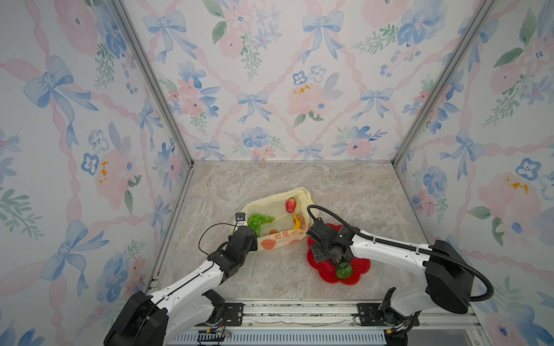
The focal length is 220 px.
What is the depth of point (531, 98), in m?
0.59
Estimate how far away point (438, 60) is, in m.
0.85
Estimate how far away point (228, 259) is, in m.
0.63
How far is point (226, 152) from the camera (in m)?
1.22
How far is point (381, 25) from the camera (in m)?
0.77
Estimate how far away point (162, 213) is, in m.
0.99
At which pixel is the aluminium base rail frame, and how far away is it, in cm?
(258, 322), 74.3 cm
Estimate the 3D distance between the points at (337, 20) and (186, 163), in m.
0.99
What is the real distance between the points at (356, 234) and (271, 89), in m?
0.70
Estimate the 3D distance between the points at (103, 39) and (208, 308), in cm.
86.8
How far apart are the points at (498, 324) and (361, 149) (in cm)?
86.1
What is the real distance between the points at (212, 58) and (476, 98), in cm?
101.0
